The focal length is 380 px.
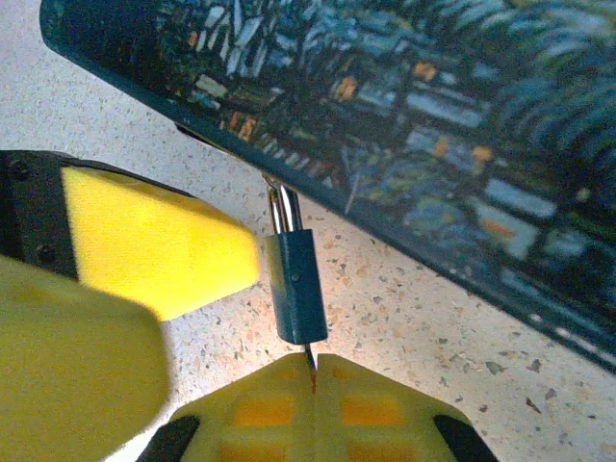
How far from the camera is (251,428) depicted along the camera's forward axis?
0.060 m

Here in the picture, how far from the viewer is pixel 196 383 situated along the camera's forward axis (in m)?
0.170

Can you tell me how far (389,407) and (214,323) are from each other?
11.2cm

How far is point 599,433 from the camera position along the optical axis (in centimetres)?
8.8

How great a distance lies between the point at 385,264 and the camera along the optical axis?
12.2cm

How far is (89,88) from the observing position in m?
0.257

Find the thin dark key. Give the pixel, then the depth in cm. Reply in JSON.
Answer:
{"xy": [309, 358], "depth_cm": 8.7}

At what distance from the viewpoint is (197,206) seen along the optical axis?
119 mm

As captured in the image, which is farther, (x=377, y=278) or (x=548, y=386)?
(x=377, y=278)

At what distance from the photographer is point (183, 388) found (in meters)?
0.176

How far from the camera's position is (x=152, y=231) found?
11.0 centimetres

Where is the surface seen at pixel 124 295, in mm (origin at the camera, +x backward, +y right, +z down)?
(-114, -56, 18)

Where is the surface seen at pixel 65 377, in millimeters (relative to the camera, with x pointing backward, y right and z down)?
(-40, -26, 15)

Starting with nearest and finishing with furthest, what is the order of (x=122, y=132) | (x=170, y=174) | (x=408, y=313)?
(x=408, y=313), (x=170, y=174), (x=122, y=132)

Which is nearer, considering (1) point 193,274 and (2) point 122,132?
(1) point 193,274

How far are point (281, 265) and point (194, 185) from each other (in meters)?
0.107

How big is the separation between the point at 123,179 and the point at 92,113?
170mm

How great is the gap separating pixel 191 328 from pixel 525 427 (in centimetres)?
13.7
